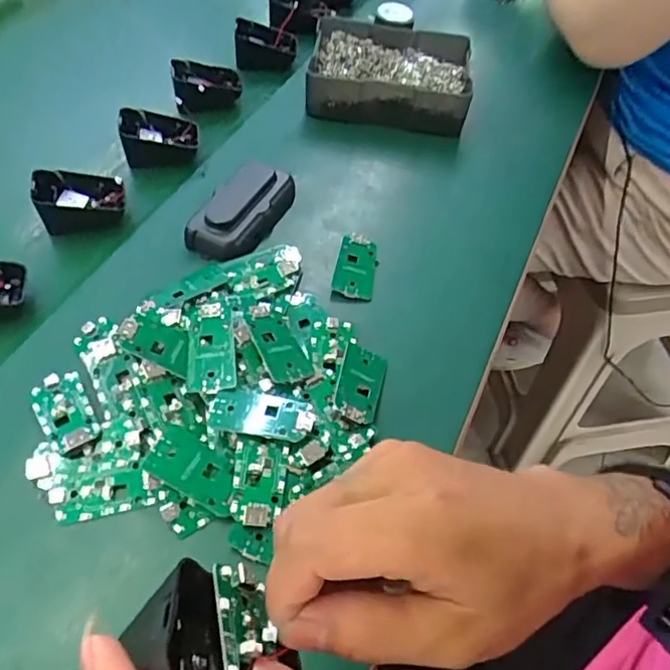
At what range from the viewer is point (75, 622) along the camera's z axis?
1.026 feet

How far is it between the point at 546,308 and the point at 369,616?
870 millimetres

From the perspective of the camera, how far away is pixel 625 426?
105.8cm

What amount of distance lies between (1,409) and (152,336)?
0.104 metres

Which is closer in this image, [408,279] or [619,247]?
[408,279]

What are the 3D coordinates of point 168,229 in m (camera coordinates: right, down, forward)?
(-0.136, -0.086, 0.484)

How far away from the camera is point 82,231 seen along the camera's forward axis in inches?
19.24

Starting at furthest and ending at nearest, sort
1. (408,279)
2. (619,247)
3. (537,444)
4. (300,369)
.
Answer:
(537,444) > (619,247) > (408,279) > (300,369)

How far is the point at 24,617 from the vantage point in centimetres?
31.1

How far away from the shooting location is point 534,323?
3.346 ft

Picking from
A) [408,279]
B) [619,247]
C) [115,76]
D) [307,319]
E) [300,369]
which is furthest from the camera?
[115,76]

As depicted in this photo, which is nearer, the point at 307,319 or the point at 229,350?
the point at 229,350

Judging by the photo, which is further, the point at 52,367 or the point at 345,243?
the point at 345,243

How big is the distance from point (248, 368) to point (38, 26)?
2.193 ft

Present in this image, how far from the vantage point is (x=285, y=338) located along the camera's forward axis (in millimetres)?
407

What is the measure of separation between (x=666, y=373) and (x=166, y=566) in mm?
1135

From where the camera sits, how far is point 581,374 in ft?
3.068

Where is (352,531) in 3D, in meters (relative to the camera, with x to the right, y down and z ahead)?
(0.006, 0.062, 0.186)

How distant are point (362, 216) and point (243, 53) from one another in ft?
0.850

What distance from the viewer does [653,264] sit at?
31.03 inches

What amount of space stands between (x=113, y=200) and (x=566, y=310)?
69.9 cm

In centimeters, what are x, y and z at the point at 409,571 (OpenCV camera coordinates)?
(2.3, 7.4, 18.5)

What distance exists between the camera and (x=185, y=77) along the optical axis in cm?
58.3
